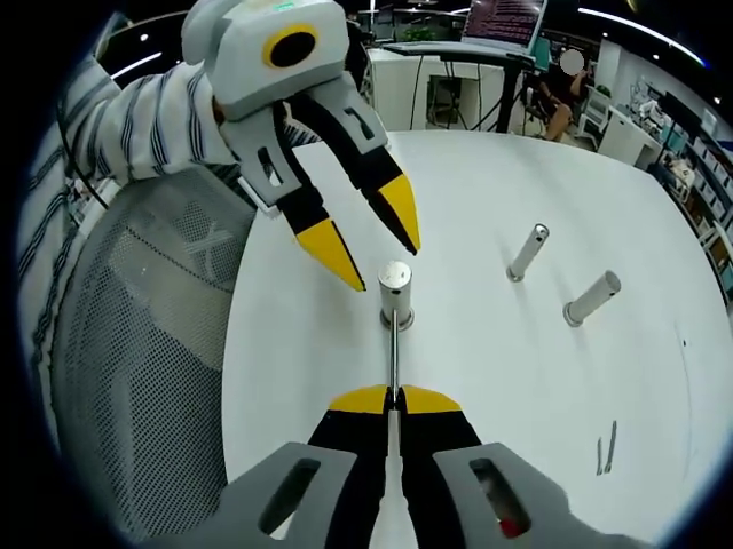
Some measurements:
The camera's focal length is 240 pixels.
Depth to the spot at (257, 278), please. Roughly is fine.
Somewhere near 0.23 metres.
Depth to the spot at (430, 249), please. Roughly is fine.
Somewhere near 0.23 metres.
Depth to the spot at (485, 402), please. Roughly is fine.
Somewhere near 0.15 metres.
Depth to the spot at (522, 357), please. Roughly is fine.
Somewhere near 0.17 metres.
